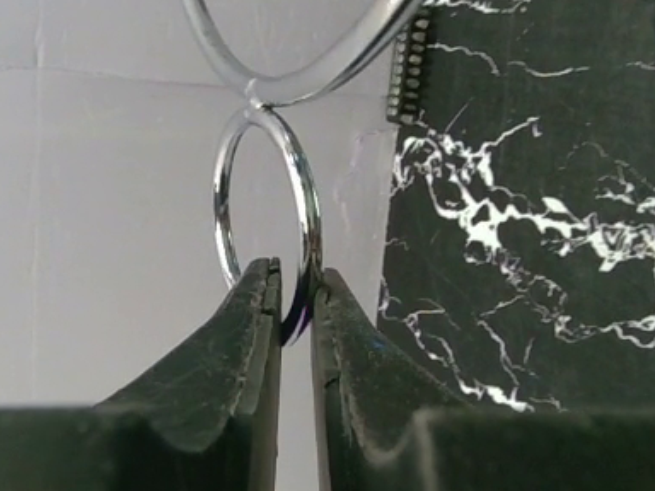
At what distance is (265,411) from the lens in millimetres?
85

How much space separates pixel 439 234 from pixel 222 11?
188mm

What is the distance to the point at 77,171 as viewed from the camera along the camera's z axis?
39.9cm

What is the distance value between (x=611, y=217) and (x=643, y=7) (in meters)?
0.097

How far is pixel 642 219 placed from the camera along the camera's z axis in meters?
0.338

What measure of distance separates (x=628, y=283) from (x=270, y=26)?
241mm

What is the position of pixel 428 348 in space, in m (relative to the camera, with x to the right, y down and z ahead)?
(0.064, 0.065, 0.476)

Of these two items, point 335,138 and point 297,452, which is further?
point 297,452

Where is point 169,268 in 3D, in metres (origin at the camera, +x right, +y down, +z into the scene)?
(-0.094, 0.013, 0.442)

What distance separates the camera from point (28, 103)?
0.376 m

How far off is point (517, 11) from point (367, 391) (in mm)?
353

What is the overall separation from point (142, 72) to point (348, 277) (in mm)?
197

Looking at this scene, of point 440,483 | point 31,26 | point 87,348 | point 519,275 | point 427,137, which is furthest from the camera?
point 427,137

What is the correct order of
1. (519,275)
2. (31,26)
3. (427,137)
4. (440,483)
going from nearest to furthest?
(440,483) → (31,26) → (519,275) → (427,137)

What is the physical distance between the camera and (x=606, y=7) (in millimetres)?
343

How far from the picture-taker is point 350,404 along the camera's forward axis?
7.9 cm

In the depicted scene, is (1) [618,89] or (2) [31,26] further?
(2) [31,26]

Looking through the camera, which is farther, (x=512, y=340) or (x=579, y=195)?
(x=512, y=340)

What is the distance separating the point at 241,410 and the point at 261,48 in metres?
0.378

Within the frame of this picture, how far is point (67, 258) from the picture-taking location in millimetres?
410

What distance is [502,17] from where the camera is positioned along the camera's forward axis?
1.318 ft

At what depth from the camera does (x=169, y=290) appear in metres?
0.446

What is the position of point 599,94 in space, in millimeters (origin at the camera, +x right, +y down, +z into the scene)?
(130, -72, 351)
